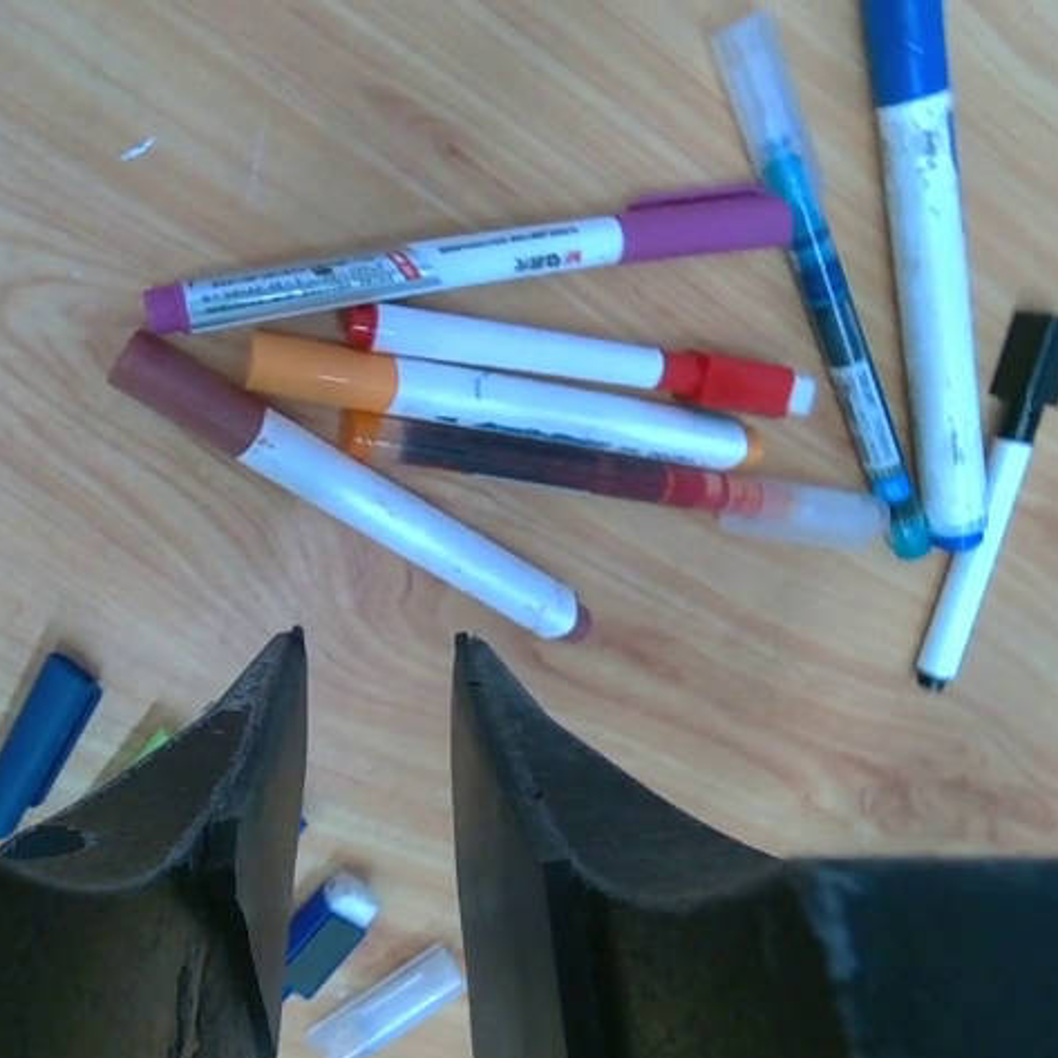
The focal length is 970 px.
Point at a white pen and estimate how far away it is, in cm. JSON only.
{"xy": [1038, 345], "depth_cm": 24.3}
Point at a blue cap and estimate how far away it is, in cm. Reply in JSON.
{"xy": [907, 61], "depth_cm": 20.9}
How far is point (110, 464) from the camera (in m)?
0.199
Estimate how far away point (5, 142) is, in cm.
17.8
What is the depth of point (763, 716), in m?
0.265
